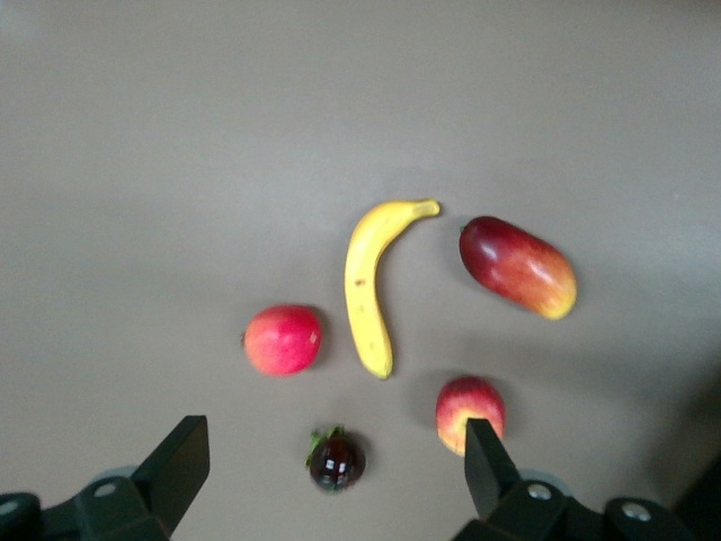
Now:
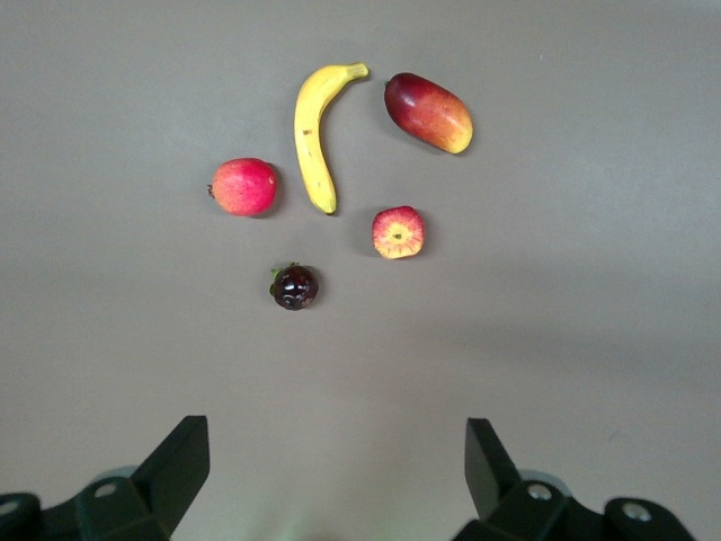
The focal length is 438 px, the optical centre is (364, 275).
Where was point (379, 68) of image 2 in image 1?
[454, 202]
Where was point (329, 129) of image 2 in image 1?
[388, 272]
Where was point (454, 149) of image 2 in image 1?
[550, 315]
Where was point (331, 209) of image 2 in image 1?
[386, 373]
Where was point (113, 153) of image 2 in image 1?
[147, 283]
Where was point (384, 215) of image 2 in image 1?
[452, 397]
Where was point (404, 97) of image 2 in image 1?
[486, 248]
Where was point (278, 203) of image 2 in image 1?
[323, 355]
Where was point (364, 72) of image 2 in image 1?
[435, 211]
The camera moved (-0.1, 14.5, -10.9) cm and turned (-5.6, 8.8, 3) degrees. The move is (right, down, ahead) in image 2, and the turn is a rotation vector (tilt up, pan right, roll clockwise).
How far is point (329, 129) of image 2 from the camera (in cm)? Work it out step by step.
In image 1: (388, 272)
Lens distortion: small
With the camera's turn undone = (388, 272) rotated by (5.6, -8.8, -3) degrees = (319, 229)
Disparity in y = 229 - 129 = 100 px
Pixels from centre = 229 - 275 = -46 px
Depth = (focal length × move down - pixels from centre × move ahead) / disparity = (438 × 14.5 - (-46) × (-10.9)) / 100 = (6351 - 501.4) / 100 = 5849.6 / 100 = 58.5 cm
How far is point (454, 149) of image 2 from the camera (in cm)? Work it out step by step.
In image 1: (550, 315)
Lens distortion: small
With the camera's turn undone = (550, 315) rotated by (5.6, -8.8, -3) degrees = (475, 264)
Disparity in y = 264 - 149 = 115 px
Pixels from centre = 264 - 275 = -11 px
Depth = (focal length × move down - pixels from centre × move ahead) / disparity = (438 × 14.5 - (-11) × (-10.9)) / 115 = (6351 - 119.9) / 115 = 6231.1 / 115 = 54.2 cm
